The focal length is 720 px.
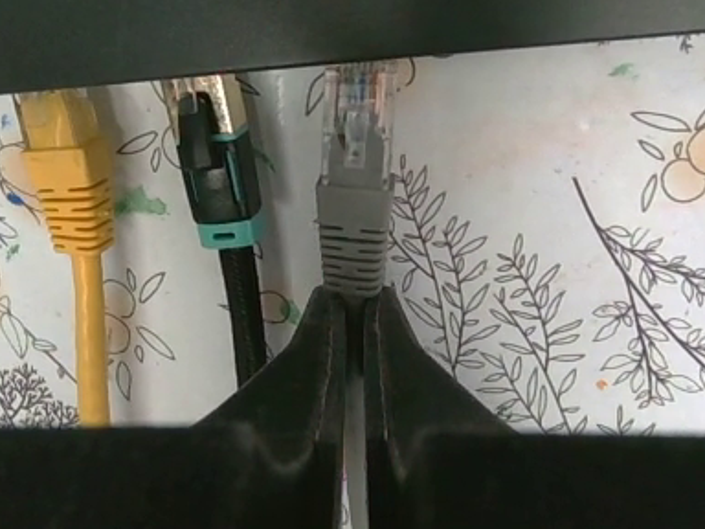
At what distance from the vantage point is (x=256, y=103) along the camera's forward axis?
5.50 inches

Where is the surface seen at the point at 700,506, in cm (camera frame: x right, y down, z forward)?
(1.6, 1.1, 3.3)

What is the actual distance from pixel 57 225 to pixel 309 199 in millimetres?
49

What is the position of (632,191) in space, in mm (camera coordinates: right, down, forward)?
(53, -14, 134)

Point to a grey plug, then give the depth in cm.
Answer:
(353, 184), 12.2 cm

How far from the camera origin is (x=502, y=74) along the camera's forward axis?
0.422ft

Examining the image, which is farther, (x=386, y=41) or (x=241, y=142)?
(x=241, y=142)

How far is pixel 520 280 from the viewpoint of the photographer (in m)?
0.145

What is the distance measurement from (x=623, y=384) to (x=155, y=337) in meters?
0.104

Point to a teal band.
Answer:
(228, 234)

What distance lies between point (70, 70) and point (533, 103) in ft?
0.264

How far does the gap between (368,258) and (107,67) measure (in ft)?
0.177

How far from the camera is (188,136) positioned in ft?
0.419

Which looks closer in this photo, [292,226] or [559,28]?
[559,28]

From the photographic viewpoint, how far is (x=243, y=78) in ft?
0.452

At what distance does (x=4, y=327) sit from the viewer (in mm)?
175

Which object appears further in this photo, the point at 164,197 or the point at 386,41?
the point at 164,197

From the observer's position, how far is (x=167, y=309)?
16.4 centimetres

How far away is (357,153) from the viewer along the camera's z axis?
0.399 ft
